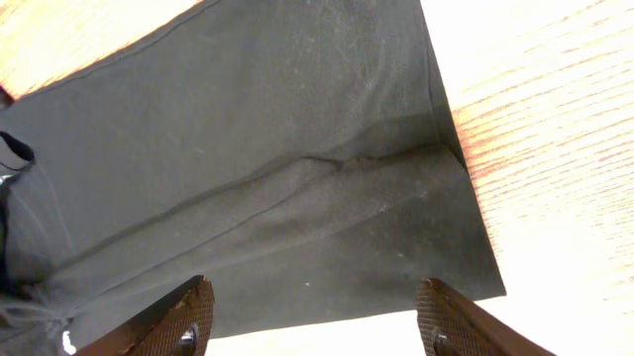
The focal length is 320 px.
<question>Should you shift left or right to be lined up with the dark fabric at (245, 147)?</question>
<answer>Looks like left.</answer>
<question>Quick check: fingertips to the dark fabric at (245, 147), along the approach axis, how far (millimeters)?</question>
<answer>About 167 millimeters along the axis.</answer>
